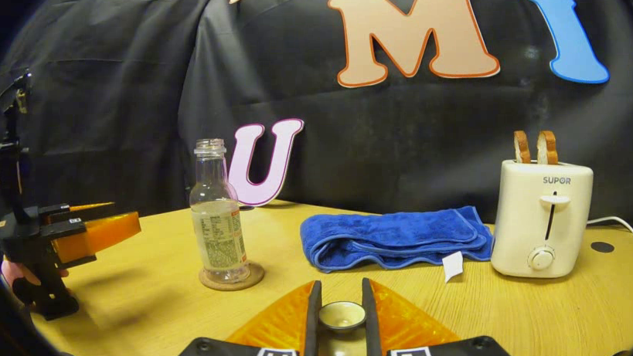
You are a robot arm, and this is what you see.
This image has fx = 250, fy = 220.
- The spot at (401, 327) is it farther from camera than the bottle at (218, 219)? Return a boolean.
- False
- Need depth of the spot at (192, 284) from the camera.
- Maybe 29.8 cm.
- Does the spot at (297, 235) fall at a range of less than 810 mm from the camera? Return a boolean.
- True
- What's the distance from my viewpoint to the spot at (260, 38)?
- It's 76.0 cm away.
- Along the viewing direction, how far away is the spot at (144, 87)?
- Somewhere near 80.9 cm.
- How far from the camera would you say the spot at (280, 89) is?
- Approximately 76.0 cm.
